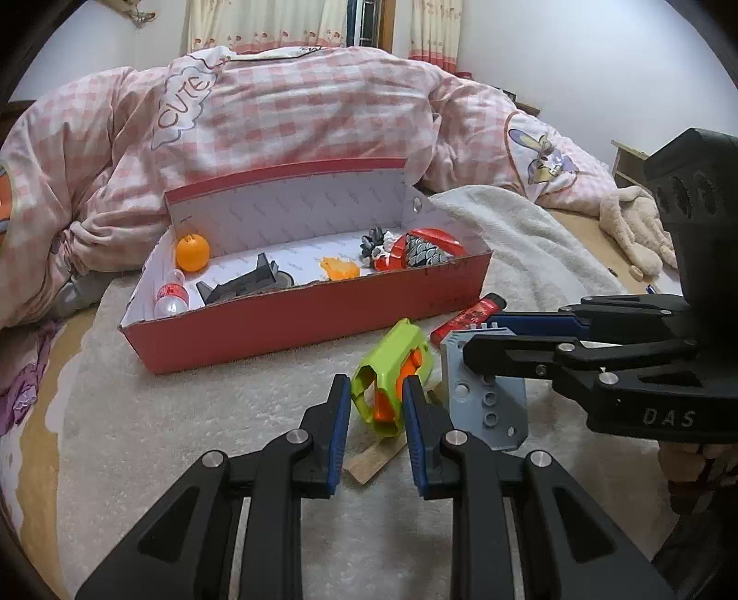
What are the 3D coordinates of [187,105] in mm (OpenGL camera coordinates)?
(-222, 242, -211)

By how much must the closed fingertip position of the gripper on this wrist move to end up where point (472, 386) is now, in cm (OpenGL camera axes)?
(4.8, -0.3, 0.2)

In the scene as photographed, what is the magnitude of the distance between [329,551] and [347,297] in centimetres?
14.7

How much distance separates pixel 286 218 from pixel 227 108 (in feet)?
0.513

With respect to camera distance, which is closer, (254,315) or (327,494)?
(327,494)

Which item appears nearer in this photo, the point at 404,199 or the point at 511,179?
the point at 404,199

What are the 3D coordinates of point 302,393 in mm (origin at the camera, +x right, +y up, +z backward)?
(-44, -51, -165)

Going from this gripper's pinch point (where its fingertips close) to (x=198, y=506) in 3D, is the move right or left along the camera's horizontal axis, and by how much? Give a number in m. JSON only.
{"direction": "left", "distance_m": 0.043}

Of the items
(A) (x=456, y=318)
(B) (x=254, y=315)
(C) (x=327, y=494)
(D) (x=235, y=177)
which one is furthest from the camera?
(D) (x=235, y=177)

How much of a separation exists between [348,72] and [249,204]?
0.687 ft

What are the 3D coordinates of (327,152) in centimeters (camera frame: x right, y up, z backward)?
(-5.4, 17.7, -28.0)

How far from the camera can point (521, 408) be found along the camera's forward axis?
12.2 cm

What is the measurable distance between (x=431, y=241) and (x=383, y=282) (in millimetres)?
78

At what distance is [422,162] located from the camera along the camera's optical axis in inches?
14.27

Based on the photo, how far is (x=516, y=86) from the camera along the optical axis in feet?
5.156

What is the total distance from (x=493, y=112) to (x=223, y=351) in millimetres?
568

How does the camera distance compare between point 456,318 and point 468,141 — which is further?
point 468,141

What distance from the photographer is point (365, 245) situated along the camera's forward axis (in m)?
0.268

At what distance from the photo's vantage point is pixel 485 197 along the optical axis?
1.289 ft

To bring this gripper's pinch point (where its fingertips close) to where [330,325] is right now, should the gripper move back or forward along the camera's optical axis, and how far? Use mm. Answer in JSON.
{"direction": "forward", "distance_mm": 58}

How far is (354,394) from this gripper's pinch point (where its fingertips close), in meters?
0.011

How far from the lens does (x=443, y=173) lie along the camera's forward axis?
45.9 centimetres

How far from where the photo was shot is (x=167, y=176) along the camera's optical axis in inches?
8.38

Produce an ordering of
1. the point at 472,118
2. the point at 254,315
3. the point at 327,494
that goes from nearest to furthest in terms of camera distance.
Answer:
the point at 327,494
the point at 254,315
the point at 472,118

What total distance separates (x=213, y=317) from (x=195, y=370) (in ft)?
0.169

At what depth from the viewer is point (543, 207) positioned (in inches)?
19.65

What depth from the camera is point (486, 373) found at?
0.123 m
